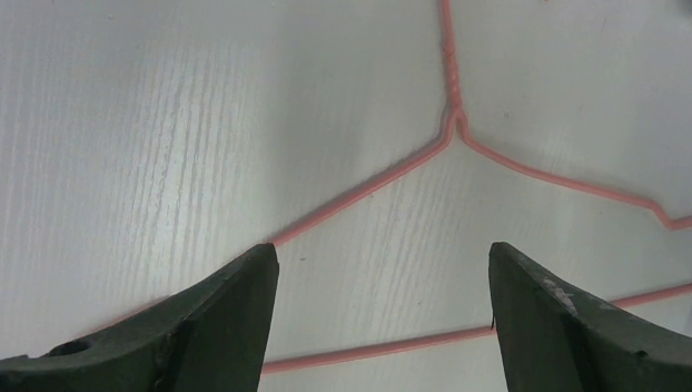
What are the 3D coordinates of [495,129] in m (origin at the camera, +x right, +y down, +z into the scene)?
(0.078, -0.035, 0.245)

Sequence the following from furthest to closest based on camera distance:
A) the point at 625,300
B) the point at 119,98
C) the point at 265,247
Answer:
the point at 625,300 > the point at 119,98 > the point at 265,247

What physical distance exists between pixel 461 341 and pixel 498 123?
12.4 centimetres

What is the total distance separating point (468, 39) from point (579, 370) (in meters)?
0.19

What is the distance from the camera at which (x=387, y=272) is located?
25.5 cm

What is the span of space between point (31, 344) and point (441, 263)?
0.670ft

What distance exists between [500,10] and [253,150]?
0.14 meters

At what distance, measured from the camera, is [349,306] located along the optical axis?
0.842 feet

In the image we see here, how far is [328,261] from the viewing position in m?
0.25

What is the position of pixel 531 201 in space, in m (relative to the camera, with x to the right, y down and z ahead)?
(0.102, 0.003, 0.256)

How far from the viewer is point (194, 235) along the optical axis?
238mm

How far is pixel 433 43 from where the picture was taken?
23.2cm

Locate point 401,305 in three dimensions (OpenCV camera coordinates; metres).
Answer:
(0.030, 0.060, 0.261)

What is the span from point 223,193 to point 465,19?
0.14 metres

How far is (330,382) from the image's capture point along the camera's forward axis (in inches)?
10.45

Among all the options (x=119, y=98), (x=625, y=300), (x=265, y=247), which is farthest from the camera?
(x=625, y=300)

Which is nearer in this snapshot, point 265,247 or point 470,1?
point 265,247

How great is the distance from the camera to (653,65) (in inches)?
9.75

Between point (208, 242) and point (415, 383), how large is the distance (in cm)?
14.0

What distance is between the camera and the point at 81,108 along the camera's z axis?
22.0 centimetres

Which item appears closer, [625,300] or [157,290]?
[157,290]

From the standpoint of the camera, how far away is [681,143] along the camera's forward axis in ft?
0.85
